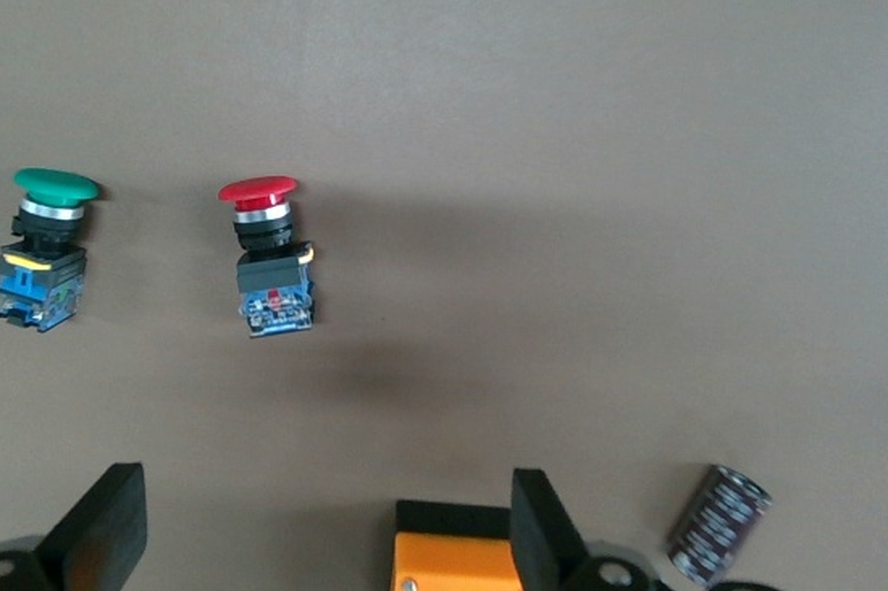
Tell me the actual length of the small dark cylinder. Answer in a sentence. Answer: At its longest, the small dark cylinder measures roughly 2.6 in.
